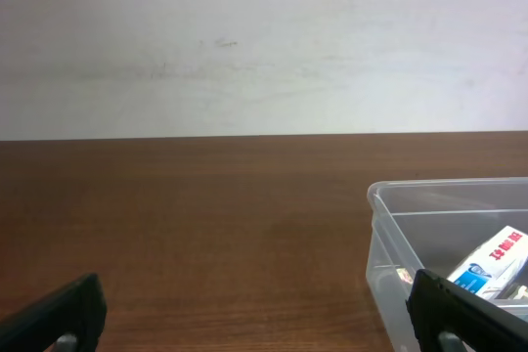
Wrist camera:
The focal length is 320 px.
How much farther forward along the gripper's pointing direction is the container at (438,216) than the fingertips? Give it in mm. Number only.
175
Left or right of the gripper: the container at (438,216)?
right
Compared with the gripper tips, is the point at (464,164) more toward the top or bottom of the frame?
top
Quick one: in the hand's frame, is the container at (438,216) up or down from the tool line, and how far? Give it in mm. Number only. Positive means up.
-89
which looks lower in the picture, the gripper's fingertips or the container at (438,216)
the gripper's fingertips
